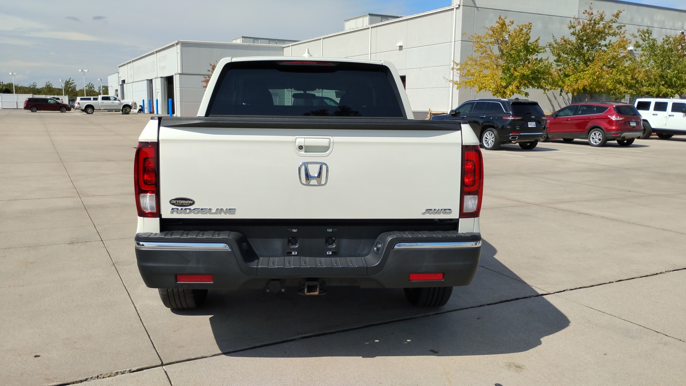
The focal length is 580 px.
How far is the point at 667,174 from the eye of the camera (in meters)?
14.8

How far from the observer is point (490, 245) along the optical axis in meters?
7.06

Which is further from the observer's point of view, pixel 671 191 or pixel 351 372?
pixel 671 191

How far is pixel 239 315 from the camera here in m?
4.65

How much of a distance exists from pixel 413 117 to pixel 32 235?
16.7ft

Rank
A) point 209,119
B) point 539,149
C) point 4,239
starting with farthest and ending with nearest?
1. point 539,149
2. point 4,239
3. point 209,119

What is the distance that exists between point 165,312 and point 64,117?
50.1 metres

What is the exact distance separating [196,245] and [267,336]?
1069 mm

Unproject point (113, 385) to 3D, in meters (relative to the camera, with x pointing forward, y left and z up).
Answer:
(3.47, 1.37, -1.15)

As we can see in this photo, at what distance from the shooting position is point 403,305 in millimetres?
4930

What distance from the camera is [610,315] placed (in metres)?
4.78

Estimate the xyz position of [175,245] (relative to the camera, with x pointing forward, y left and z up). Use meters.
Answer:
(3.53, 1.02, -0.32)

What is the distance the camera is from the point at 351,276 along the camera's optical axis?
3.61 meters

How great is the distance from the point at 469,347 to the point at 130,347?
2356mm

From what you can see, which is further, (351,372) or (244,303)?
(244,303)

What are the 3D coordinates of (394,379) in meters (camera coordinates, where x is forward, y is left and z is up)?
(3.61, -0.32, -1.16)

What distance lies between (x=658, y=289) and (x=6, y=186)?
10.5 meters

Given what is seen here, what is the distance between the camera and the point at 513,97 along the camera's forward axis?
3144 cm

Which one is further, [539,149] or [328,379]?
[539,149]

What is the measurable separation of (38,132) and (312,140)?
27.7m

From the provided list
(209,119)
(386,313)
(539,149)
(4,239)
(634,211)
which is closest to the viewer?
(209,119)

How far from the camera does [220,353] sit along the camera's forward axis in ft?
12.9

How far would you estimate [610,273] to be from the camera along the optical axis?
19.6ft
